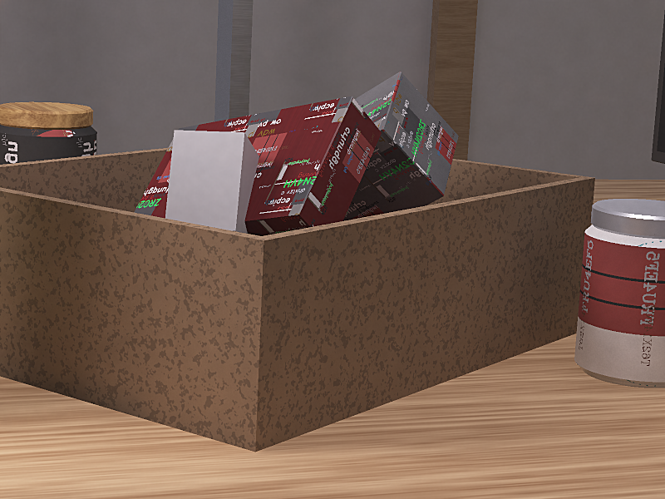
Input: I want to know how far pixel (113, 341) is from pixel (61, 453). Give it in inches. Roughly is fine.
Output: 4 inches
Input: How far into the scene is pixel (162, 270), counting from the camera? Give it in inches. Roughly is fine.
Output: 33 inches
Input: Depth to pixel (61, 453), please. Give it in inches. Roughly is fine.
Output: 31 inches
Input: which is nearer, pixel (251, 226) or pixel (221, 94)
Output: Pixel (251, 226)
